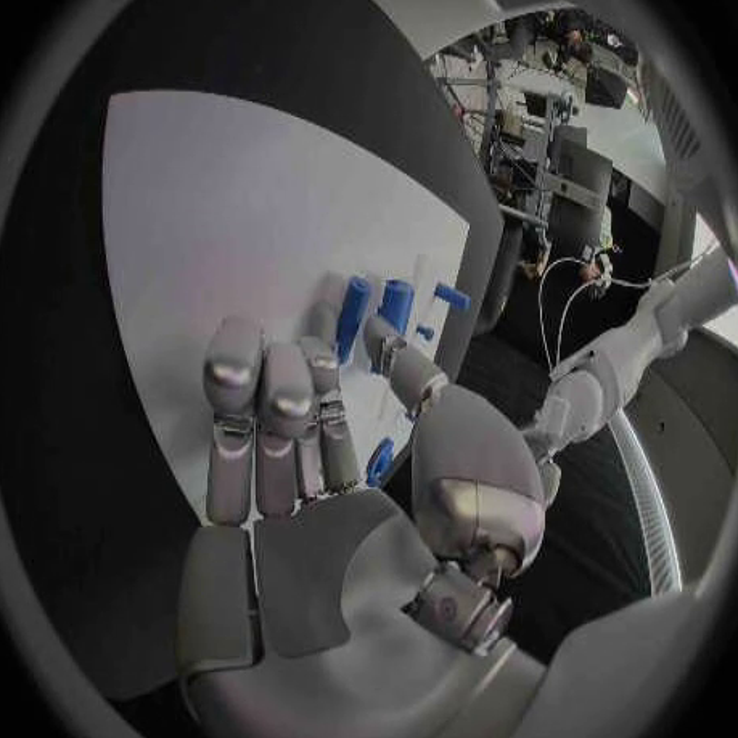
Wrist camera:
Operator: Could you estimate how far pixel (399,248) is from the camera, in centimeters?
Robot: 17.1 cm
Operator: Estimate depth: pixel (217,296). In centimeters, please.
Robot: 8.0 cm
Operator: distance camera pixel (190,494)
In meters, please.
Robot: 0.098 m
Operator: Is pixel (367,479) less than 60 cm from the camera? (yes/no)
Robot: yes
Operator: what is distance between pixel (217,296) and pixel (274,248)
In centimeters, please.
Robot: 3.3 cm
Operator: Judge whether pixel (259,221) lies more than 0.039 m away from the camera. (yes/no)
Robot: yes
